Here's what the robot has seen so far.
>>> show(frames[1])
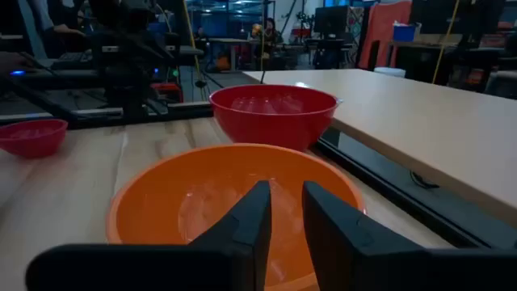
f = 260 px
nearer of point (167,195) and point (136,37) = point (167,195)
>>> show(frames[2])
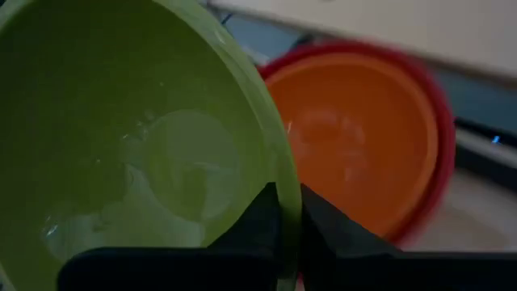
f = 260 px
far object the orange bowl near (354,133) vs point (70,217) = the orange bowl near (354,133)
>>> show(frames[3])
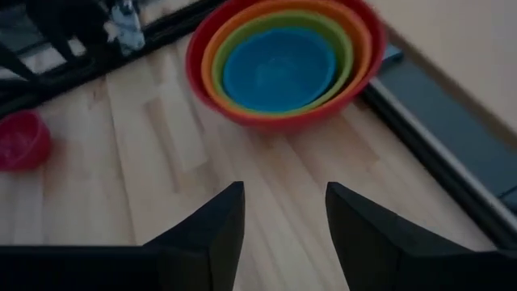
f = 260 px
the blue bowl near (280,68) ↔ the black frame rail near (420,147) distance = 22 cm
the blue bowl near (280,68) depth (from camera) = 40 cm
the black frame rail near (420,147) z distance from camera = 33 cm
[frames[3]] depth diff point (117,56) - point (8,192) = 9 cm
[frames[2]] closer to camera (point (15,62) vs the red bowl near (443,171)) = point (15,62)
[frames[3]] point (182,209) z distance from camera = 37 cm
